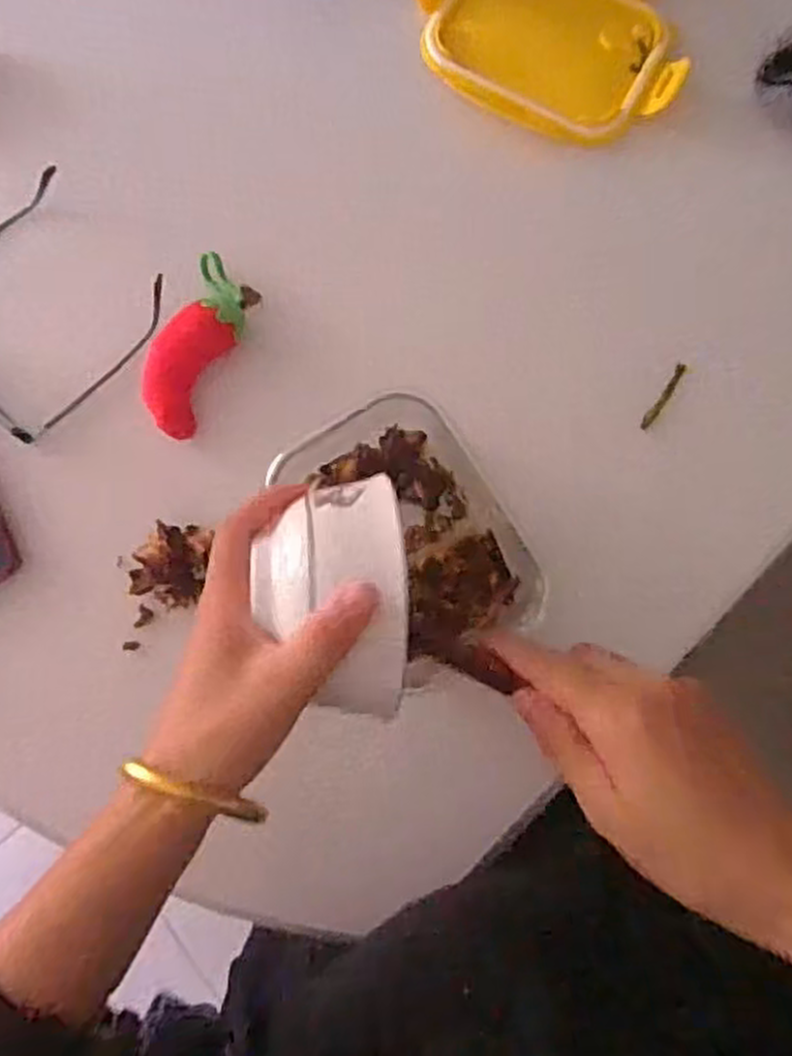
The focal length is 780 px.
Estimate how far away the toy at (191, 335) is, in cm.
51.8
